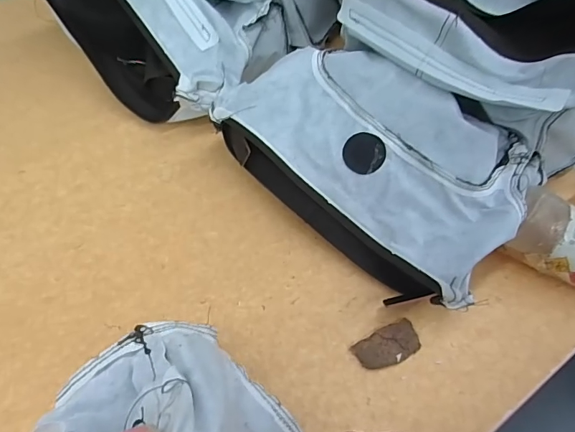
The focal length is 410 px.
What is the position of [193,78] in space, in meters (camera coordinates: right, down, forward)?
(-0.098, -0.143, 0.441)

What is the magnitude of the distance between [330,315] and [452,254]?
114mm

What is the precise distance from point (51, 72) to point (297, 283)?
0.421m

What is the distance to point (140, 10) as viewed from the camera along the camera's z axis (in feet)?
1.513

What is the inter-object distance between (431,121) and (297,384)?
260 millimetres

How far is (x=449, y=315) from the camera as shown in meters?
0.353

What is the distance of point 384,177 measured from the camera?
0.373 meters

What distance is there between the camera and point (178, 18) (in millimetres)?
464

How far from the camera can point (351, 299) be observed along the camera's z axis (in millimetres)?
363

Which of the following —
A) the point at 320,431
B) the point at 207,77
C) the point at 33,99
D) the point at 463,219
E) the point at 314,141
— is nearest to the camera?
the point at 320,431

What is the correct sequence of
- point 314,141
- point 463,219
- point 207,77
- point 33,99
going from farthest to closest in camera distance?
point 33,99 > point 207,77 > point 314,141 > point 463,219

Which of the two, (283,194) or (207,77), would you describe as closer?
(283,194)

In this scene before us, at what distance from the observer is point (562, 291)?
0.369 meters

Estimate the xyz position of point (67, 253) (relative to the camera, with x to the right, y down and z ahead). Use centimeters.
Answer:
(-20.4, 3.5, 38.9)

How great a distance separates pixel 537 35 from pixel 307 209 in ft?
0.872

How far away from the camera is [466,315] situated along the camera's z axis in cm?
35.4

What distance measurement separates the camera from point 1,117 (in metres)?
0.488

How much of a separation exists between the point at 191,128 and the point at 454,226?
0.307m

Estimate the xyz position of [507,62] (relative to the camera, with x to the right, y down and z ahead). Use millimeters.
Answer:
(198, -138, 369)

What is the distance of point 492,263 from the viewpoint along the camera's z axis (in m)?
0.378

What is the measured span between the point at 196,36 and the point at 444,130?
284 millimetres

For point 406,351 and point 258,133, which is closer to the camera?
point 406,351

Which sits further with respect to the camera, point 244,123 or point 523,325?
point 244,123
